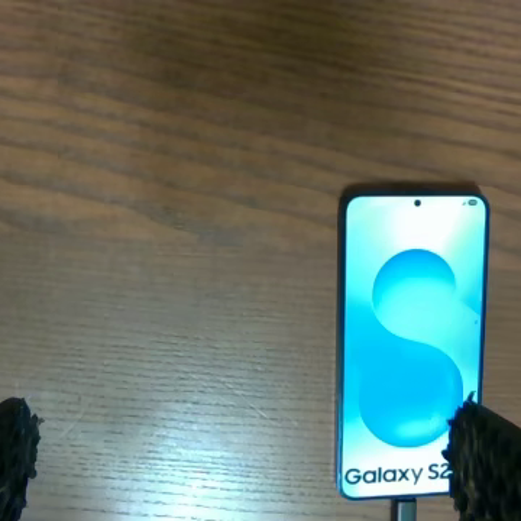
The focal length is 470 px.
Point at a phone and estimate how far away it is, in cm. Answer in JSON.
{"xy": [411, 230], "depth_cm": 22.9}
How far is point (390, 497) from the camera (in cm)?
23.8
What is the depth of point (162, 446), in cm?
23.4
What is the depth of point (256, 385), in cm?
23.7
